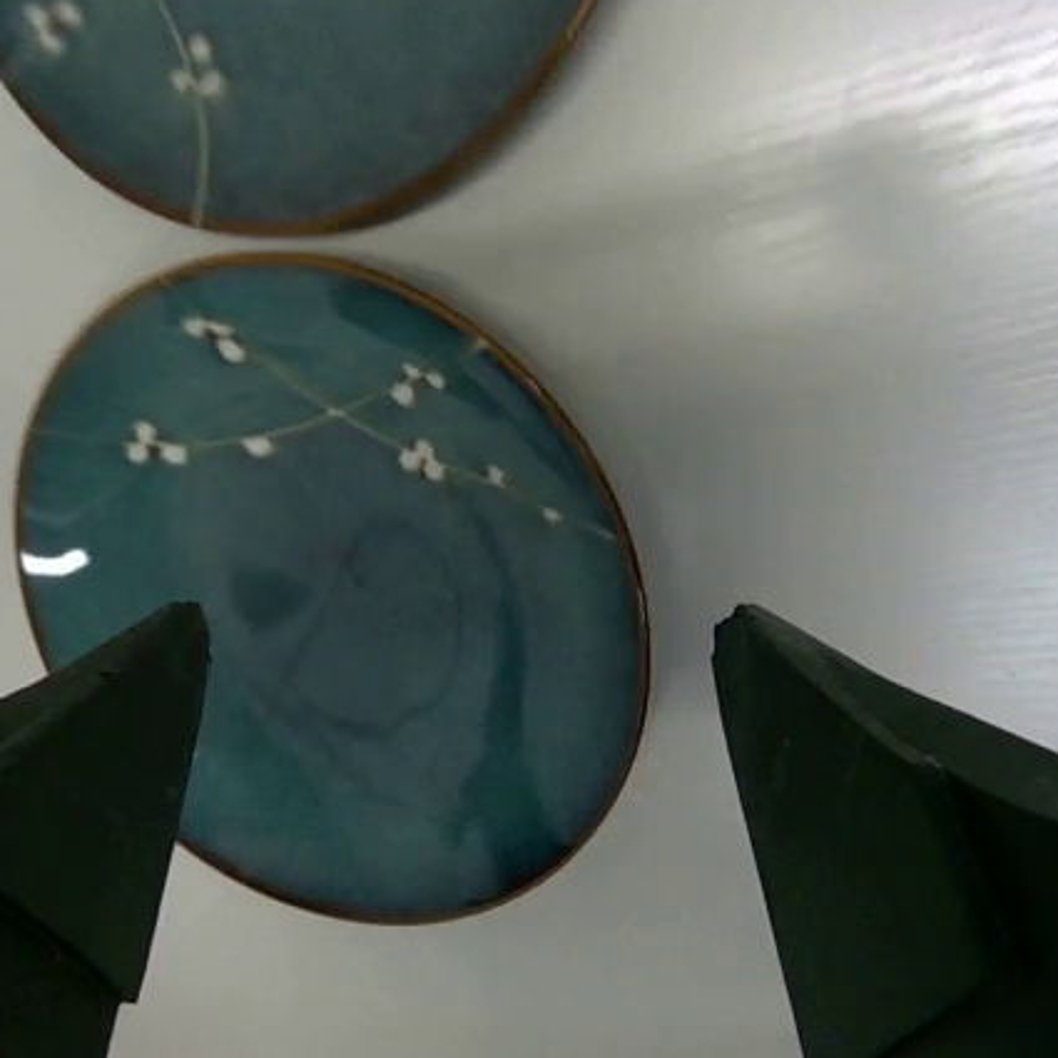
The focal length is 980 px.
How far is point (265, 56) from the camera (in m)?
0.267
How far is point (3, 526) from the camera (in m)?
0.367
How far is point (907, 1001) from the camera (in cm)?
8.5
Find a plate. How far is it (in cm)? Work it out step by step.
Position in the image: (277, 441)
Opposite edges: (120, 302), (558, 864)
Size in pixels = sqrt((558 - 120)^2 + (864 - 302)^2) = 713 px
True size: about 21.0 cm
Depth = focal length * true size / size in pixels = 980 * 21.0 / 713 = 28.9 cm
